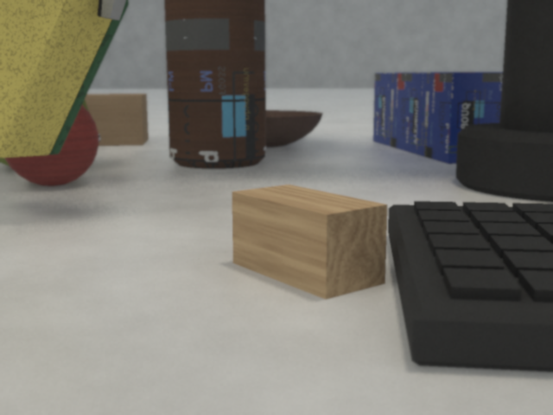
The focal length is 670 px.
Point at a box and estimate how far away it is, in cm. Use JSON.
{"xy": [433, 109], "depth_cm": 52.6}
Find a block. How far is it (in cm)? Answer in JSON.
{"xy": [119, 118], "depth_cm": 63.6}
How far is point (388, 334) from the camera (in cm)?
17.4
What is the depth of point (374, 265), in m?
0.21
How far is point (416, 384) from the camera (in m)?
0.15
